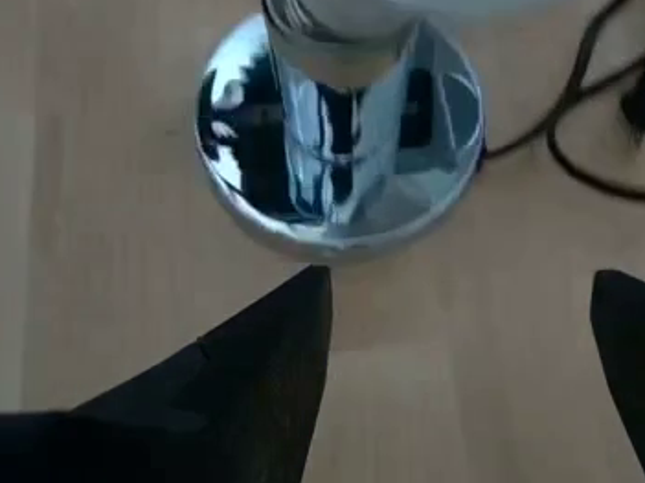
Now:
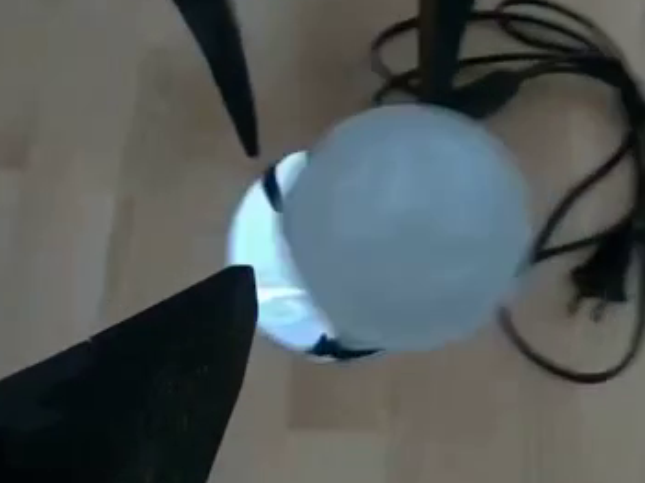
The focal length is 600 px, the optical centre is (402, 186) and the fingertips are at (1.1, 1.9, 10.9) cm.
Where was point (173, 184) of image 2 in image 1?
[112, 85]
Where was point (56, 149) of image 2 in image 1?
out of view
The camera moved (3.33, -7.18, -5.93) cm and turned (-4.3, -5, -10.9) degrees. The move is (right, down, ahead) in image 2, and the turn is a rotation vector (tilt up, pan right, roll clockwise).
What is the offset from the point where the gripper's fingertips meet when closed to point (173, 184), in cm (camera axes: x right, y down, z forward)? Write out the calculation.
In image 1: (112, 85)
Lens distortion: small
Corrected for the turn = (112, 85) rotated by (4.3, 5, 10.9) degrees = (197, -5)
Shift in y = -5 - 184 = -189 px
Pixels from centre = -5 - 186 = -191 px
Depth = (focal length * move down - pixels from centre * move ahead) / shift = (600 * (-7.18) - (-191) * (-5.93)) / (-189) = (-4308 - 1132.63) / (-189) = -5440.63 / (-189) = 28.8 cm
Right of the camera = (x - centre x) * depth / focal length = (173 - 402) * 28.8 / 600 = -11.0 cm
Down from the camera = (y - centre y) * depth / focal length = (184 - 186) * 28.8 / 600 = -0.1 cm
Offset = (right, down, depth) - fingertips = (-11.0, -0.1, 28.8) - (1.1, 1.9, 10.9) = (-12.1, -2.0, 17.9) cm
If I closed now, would that point be between the fingertips? no
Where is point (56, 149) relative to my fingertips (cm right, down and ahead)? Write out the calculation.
In image 1: out of view, so can't triangulate
Estimated depth ≈ 28.3 cm
Right of the camera ≈ -16.5 cm
Down from the camera ≈ -1.7 cm
Offset = (right, down, depth) - fingertips = (-16.5, -1.7, 28.3) - (1.1, 1.9, 10.9) = (-17.6, -3.6, 17.4) cm
If I closed now, would that point be between the fingertips? no
